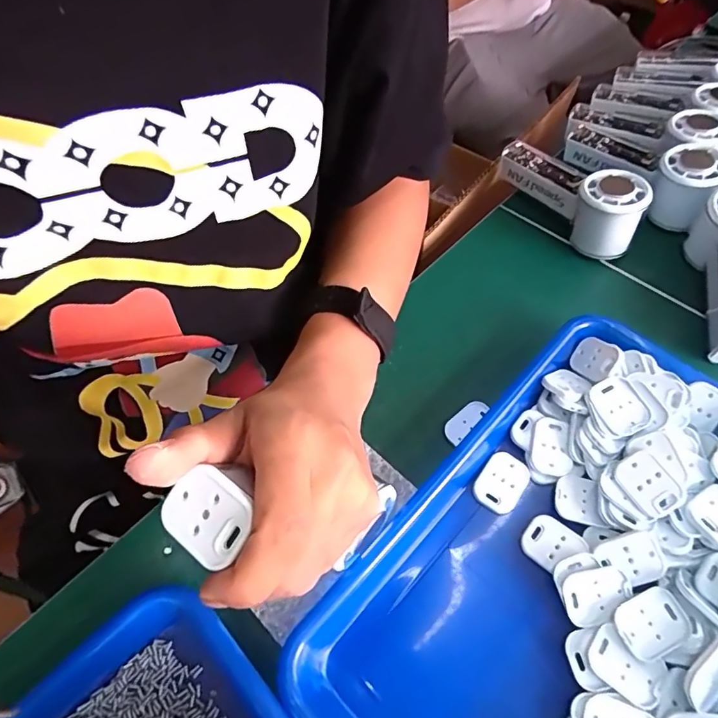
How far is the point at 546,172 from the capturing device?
45.0 cm

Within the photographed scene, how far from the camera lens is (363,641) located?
0.30 metres

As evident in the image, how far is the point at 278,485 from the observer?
18.9 cm

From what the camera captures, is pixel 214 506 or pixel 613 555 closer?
pixel 214 506

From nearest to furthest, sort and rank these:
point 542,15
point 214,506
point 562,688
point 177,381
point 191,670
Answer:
point 214,506
point 562,688
point 191,670
point 177,381
point 542,15

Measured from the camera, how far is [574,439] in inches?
12.67

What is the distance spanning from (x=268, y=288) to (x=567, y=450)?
0.739 ft

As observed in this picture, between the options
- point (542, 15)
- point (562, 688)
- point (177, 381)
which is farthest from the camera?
point (542, 15)

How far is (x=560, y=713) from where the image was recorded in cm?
25.7

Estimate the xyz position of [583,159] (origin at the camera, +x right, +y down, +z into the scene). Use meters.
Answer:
(0.232, -0.205, 0.481)

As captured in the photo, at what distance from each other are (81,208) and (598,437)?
0.32 meters

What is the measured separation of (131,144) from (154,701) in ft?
0.95

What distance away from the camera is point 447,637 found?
0.29m

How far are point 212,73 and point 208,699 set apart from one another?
318 millimetres

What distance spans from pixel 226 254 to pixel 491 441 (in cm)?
21.5

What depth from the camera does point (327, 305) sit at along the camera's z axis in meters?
0.31

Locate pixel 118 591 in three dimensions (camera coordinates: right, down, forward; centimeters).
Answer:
(-15.1, 14.8, 32.4)

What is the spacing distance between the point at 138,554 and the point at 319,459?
7.92 inches

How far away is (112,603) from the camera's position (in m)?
0.32

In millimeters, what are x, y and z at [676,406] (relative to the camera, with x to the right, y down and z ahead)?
(214, 32, 309)

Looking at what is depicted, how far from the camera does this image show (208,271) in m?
0.28

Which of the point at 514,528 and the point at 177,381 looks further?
the point at 177,381

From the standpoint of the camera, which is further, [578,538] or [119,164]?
[578,538]
